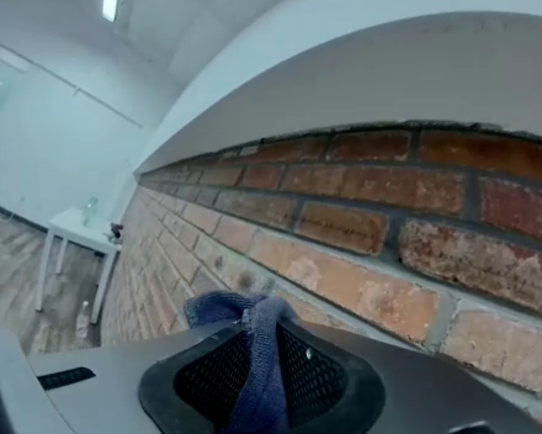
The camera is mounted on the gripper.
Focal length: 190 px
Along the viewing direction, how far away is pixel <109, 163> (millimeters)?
2285 millimeters.
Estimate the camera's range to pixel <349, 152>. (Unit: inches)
9.2 inches.
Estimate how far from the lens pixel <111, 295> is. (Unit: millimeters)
982 millimeters.
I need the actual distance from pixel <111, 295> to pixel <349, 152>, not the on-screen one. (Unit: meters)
1.550 meters.
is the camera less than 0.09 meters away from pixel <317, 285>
No.
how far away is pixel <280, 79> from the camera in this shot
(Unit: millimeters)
175 millimeters.
